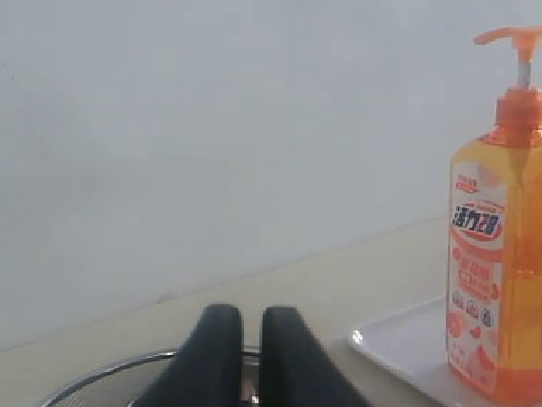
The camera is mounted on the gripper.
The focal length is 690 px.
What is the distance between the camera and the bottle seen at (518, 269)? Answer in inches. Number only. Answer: 18.9
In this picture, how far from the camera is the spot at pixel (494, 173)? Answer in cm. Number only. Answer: 48.0
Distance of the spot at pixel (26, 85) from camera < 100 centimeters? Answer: Yes.
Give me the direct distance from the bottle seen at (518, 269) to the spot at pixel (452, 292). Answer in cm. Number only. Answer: 6.7
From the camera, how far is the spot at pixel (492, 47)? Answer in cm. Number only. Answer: 89.4
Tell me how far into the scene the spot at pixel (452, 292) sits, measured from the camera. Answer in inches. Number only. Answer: 21.1
